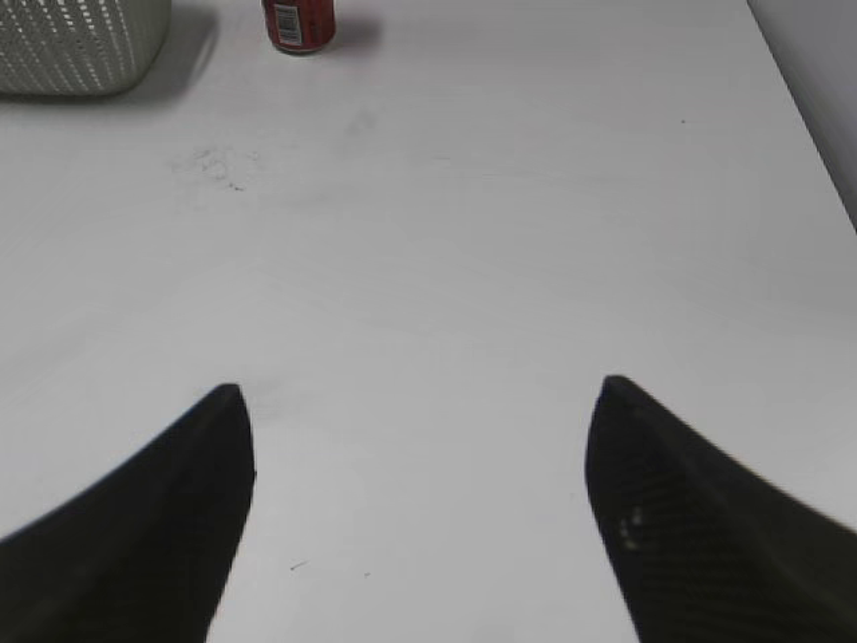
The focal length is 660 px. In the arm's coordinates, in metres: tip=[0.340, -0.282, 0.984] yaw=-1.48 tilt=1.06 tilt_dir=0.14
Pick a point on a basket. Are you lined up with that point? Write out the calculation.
Basket: at (74, 46)
Spot straight below the gripper: (459, 628)
Offset right in the image ≈ -0.239 m
Offset up in the image ≈ 0.347 m
Image right, in the arm's axes = (cos(yaw), sin(yaw)) = (cos(-1.48), sin(-1.48)) = (0.091, -0.996)
Image up, in the arm's axes = (-sin(yaw), cos(yaw)) = (0.996, 0.091)
Move = offset right · image right + offset up · image up = -0.239 · (0.091, -0.996) + 0.347 · (0.996, 0.091) = (0.324, 0.270) m
Target = tip + move = (0.340, -0.282) + (0.324, 0.270) = (0.664, -0.012) m
Length of the move = √(0.324² + 0.270²) = 0.422 m
Lined up (within 0.02 m)? 0.422 ≥ 0.02, so no
